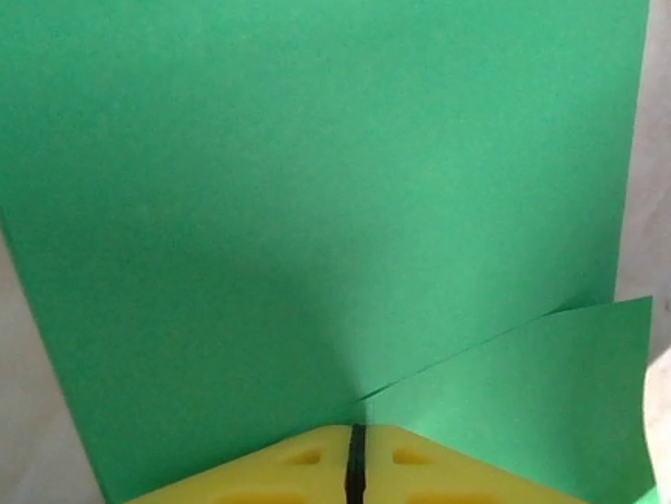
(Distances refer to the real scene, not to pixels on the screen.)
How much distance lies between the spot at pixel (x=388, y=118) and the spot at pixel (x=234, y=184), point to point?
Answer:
2.3 centimeters
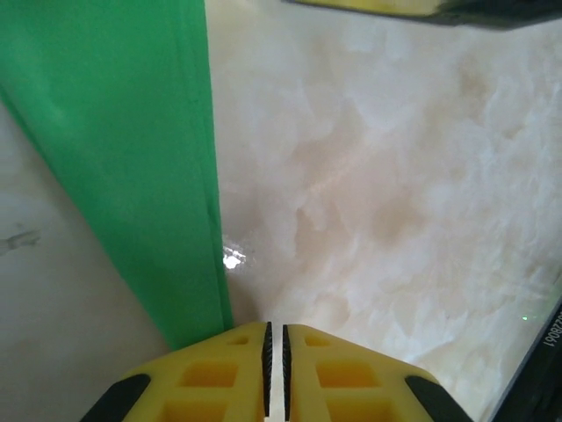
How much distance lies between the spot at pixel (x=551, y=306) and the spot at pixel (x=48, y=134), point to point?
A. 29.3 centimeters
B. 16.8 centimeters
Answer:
A
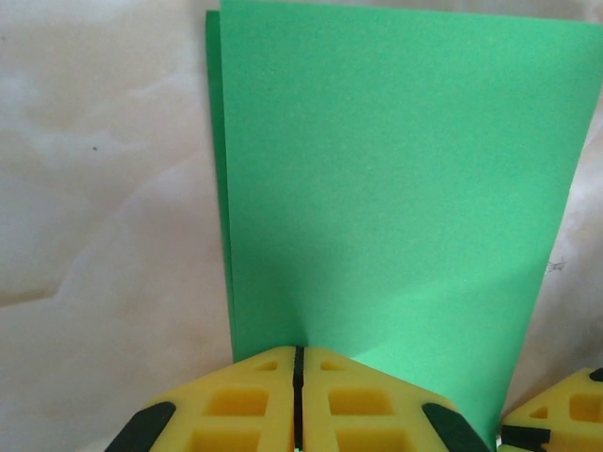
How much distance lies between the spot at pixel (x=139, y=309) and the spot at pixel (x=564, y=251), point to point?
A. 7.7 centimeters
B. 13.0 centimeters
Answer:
B
